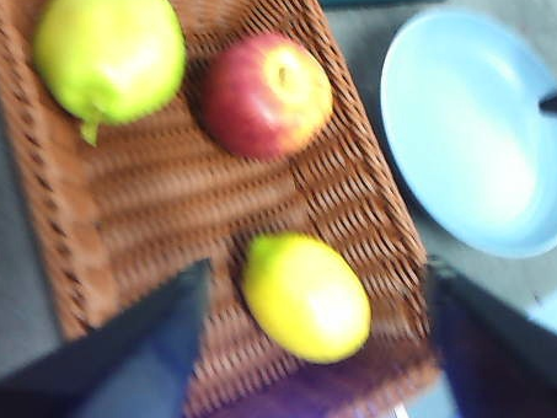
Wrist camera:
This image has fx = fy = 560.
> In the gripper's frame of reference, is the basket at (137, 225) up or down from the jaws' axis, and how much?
In the gripper's own frame, the vertical correction needed to align with the basket at (137, 225) is 2.8 in down.
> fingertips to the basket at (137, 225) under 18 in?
yep
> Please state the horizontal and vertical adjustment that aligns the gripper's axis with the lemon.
0.2 in left and 3.6 in down should do it.
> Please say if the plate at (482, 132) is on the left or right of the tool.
Right!
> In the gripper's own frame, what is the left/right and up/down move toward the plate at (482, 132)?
Aligning the claw with the plate at (482, 132) in gripper coordinates takes 5.8 in right and 3.1 in down.
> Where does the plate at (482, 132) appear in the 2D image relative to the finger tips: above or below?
The plate at (482, 132) appears above the finger tips in the 2D image.
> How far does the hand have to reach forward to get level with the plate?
Around 14.4 in forward.
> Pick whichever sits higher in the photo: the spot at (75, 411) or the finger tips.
In the photo, the finger tips appear higher than the spot at (75, 411).
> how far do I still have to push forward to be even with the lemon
5.0 in more.
